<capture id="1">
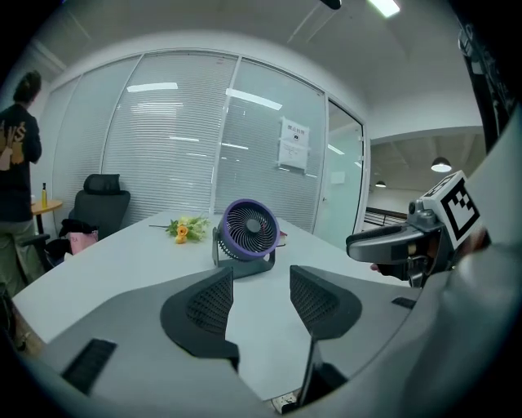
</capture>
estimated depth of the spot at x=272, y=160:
1.103 m
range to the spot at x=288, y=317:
0.185 m
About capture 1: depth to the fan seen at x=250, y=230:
0.284 m
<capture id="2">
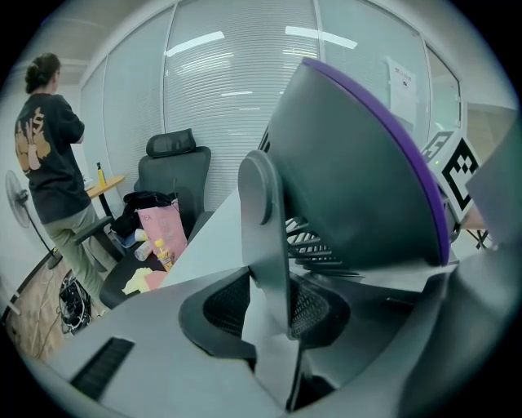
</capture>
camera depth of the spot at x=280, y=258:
0.063 m
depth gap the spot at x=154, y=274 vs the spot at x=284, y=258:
0.315 m
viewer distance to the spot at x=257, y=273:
0.094 m
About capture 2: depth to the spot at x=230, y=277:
0.080 m
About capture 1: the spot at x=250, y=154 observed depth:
1.027 m
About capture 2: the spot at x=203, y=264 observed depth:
0.159 m
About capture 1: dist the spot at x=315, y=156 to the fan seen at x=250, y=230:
1.327 m
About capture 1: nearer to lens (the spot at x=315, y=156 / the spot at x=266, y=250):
the spot at x=266, y=250
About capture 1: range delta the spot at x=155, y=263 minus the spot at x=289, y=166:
-0.902 m
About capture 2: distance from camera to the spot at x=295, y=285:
0.072 m
